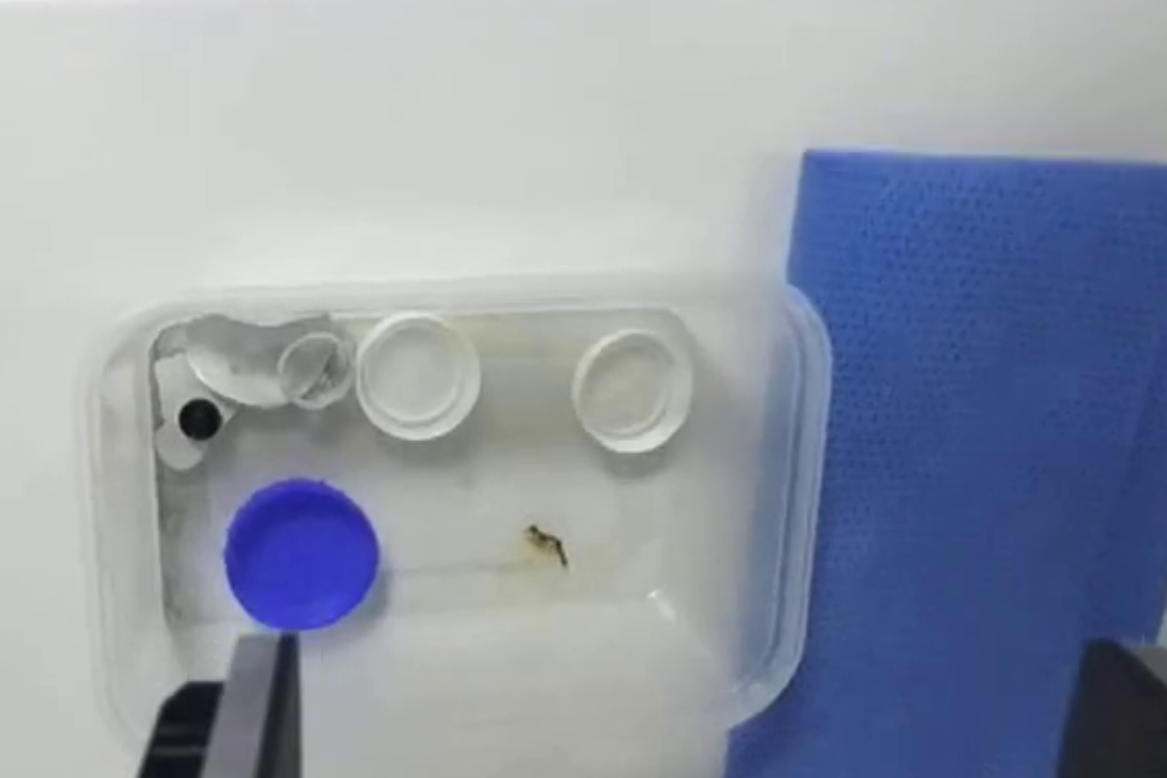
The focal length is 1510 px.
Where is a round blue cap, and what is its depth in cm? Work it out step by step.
Pixel: (303, 556)
Endpoints: (226, 570), (377, 539)
Size in pixels = √((377 - 226)² + (570 - 539)²) = 154 px
Physical size ≈ 3.8 cm
Depth = focal length · physical size / size in pixels = 1510 · 3.8 / 154 = 37.3 cm
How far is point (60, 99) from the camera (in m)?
0.34
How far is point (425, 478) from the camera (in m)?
0.38
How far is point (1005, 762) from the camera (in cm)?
44.4
